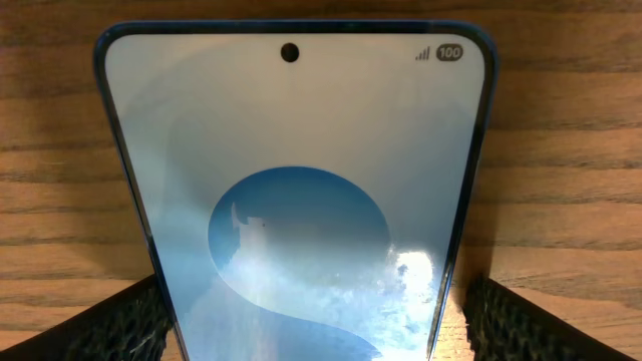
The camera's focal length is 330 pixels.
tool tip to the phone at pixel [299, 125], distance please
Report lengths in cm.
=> The fingertips are 5.2 centimetres from the phone at pixel [299, 125].
